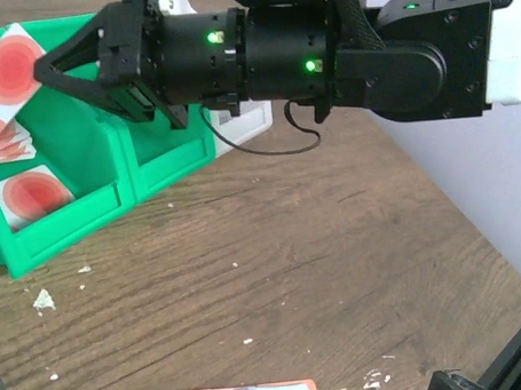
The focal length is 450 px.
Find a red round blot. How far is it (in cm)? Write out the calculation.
Pixel: (10, 85)
Edge pixels: (7, 104), (14, 35)
Size in pixels = √((14 − 7)² + (104 − 35)²) = 69 px
Actual size ≈ 5.1 cm
Depth = focal length × actual size ÷ size in pixels = 450 × 5.1 ÷ 69 = 33.3 cm
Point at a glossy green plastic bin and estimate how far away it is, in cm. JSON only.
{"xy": [112, 161], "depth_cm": 35.8}
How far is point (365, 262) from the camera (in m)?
0.512
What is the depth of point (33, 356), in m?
0.305
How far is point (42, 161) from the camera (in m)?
0.403
